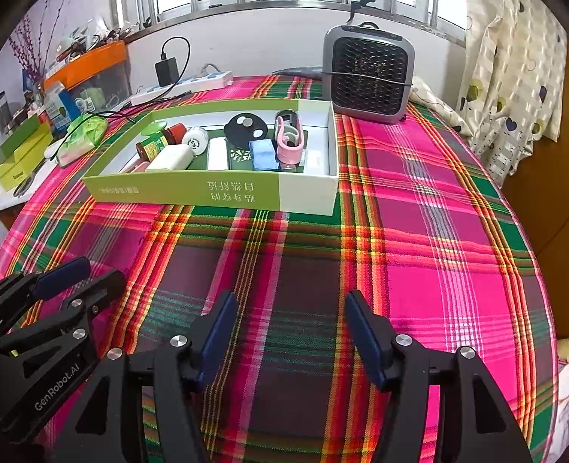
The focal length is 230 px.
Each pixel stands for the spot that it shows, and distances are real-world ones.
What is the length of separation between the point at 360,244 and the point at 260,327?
3.23 inches

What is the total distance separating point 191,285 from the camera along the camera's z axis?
13.0cm

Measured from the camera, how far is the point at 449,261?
134 mm

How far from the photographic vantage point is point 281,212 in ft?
0.540

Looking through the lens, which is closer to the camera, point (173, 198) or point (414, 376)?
point (414, 376)

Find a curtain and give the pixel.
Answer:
(515, 80)

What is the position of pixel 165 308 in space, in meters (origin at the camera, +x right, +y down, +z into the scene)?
(-0.072, 0.046, 0.120)

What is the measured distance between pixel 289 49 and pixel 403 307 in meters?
0.662

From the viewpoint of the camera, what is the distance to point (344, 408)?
8.4cm

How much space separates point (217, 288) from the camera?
0.424 ft

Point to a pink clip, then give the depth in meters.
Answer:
(288, 143), 0.179 meters

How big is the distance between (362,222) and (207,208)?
0.116m

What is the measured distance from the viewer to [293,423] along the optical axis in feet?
0.266

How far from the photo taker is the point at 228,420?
81 mm

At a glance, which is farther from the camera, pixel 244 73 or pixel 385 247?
pixel 244 73

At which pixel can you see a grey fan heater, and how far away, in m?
(369, 78), 0.222 m

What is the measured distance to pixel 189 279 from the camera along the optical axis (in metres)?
0.133

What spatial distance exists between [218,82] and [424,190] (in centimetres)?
43.0

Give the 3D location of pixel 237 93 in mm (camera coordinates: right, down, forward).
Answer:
(-87, -253, 364)

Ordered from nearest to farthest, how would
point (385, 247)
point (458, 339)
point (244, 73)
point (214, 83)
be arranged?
point (458, 339) < point (385, 247) < point (214, 83) < point (244, 73)
